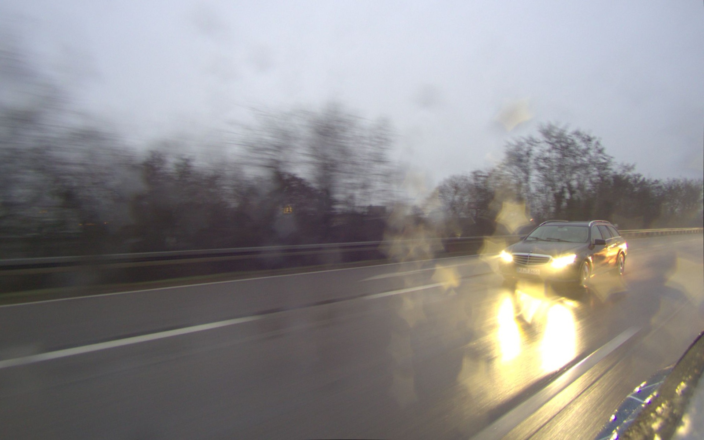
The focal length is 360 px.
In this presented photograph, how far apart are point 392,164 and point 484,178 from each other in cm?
1535

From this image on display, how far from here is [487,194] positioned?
93.3 feet

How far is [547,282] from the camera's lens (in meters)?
8.30

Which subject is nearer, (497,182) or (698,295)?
(698,295)

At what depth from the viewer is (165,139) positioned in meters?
12.0

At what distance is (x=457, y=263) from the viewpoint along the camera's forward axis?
40.4 ft

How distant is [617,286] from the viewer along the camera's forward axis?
26.6ft

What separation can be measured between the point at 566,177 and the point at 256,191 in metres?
31.1

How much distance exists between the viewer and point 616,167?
34.7 metres

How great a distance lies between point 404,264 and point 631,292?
5.87 metres

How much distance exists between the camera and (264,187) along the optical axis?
13.5 meters

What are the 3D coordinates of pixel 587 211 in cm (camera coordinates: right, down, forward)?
(2177, -35, 3293)

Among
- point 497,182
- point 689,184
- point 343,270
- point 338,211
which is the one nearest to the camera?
point 343,270

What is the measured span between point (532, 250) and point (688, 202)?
72.9 m

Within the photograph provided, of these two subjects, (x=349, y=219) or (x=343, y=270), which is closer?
(x=343, y=270)

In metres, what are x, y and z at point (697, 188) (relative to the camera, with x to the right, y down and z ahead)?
(56.27, -4.19, 58.40)

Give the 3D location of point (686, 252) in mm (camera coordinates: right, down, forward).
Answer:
(15724, 1622, 16848)

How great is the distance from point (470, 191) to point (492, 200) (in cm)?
192

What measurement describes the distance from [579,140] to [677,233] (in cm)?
2205

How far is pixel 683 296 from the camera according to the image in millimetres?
7014

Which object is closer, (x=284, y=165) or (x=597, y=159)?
(x=284, y=165)

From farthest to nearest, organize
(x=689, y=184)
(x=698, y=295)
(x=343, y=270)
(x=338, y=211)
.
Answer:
(x=689, y=184)
(x=338, y=211)
(x=343, y=270)
(x=698, y=295)

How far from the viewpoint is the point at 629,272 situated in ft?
32.4
